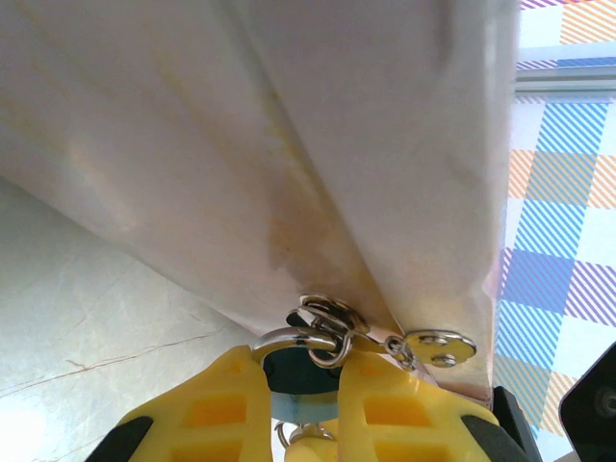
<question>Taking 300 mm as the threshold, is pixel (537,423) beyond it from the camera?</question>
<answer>yes</answer>
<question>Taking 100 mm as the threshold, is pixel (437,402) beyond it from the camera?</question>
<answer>no</answer>
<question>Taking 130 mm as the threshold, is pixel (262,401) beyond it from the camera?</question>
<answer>no</answer>
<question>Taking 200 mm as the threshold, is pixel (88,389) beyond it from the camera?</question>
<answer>no</answer>
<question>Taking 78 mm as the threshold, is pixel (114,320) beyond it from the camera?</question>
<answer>yes</answer>
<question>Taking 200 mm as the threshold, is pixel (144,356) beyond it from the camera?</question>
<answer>no</answer>
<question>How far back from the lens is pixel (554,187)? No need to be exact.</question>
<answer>about 626 mm</answer>
